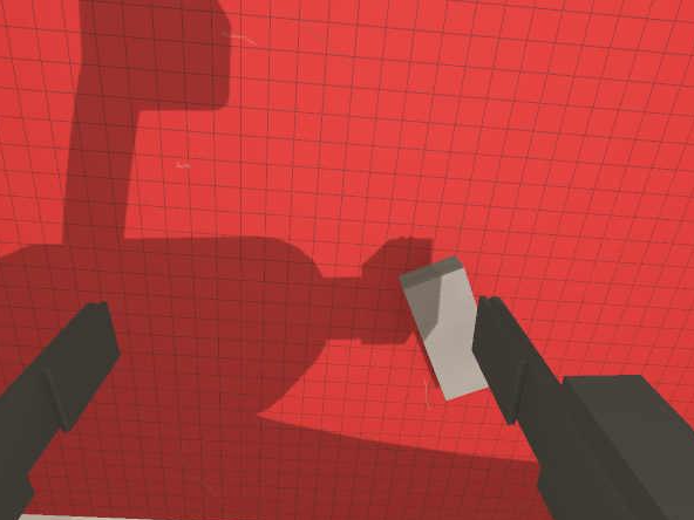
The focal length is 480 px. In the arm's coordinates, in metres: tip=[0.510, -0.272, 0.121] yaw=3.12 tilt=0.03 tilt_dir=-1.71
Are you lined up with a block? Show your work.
Block: pixel (446, 323)
Where the gripper would land: (304, 238)
Error right in the image ≈ 0.061 m
Error up in the image ≈ -0.035 m
Image right, in the arm's axes = (cos(yaw), sin(yaw)) = (cos(3.12), sin(3.12)) = (-1.000, 0.022)
Image up, in the arm's axes = (-sin(yaw), cos(yaw)) = (-0.022, -1.000)
Move = error right * image right + error up * image up = 0.061 * (-1.000, 0.022) + (-0.035) * (-0.022, -1.000) = (-0.060, 0.036) m
Target = tip + move = (0.510, -0.272) + (-0.060, 0.036) = (0.450, -0.236) m
Length of the move = sqrt((-0.060)^2 + 0.036^2) = 0.070 m
Lined up (within 0.02 m)? 0.070 >= 0.02, so no
